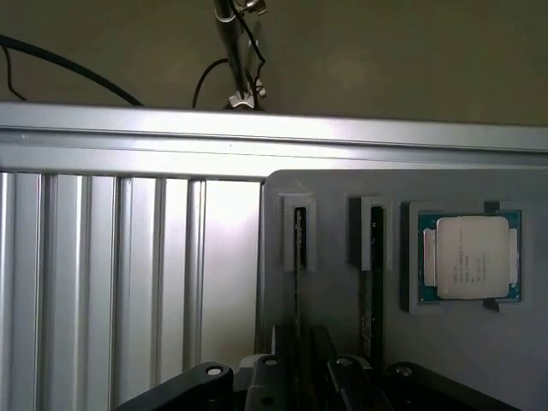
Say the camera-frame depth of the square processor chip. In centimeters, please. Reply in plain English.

In this image, the depth of the square processor chip is roughly 16.9 centimetres.

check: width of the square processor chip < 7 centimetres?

Yes.

